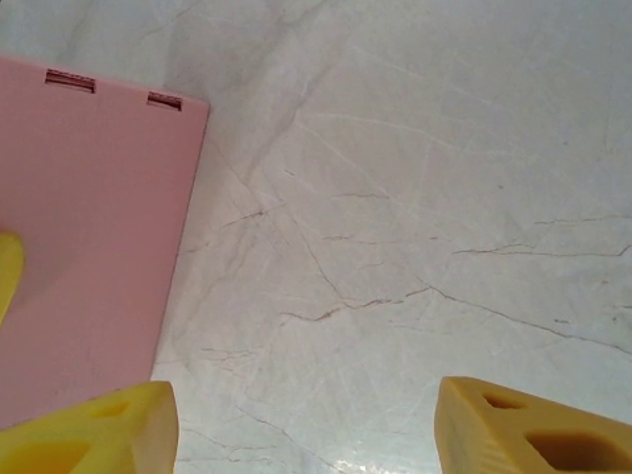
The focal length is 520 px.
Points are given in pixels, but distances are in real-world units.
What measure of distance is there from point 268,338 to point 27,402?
0.105 metres

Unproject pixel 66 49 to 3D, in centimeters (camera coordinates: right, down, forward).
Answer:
(-15.9, -11.9, 31.7)

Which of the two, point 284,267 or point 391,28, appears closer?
point 391,28

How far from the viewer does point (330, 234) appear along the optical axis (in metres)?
0.209

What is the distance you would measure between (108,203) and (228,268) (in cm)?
6.1

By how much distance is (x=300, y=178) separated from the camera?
0.217 m

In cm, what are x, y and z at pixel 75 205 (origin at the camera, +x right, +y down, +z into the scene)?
(-9.7, -1.3, 20.4)

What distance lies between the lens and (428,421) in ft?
0.615

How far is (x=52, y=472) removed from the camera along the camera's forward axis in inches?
2.89

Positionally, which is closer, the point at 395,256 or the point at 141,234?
the point at 395,256

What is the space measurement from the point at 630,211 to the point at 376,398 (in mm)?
107

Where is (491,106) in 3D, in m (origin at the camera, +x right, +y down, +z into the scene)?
(0.058, -0.043, 0.172)

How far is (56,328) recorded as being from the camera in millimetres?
216

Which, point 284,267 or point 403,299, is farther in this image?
point 284,267

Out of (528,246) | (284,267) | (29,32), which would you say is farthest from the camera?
(29,32)

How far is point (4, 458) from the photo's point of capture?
0.067m

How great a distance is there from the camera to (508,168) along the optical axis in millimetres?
169

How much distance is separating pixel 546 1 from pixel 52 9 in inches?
12.09

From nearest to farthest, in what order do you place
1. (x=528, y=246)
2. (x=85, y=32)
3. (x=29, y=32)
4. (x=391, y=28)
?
1. (x=528, y=246)
2. (x=391, y=28)
3. (x=85, y=32)
4. (x=29, y=32)

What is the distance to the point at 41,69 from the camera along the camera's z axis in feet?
0.580

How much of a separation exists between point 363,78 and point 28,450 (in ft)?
0.548

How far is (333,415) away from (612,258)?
0.117 m

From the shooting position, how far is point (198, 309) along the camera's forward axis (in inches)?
9.96
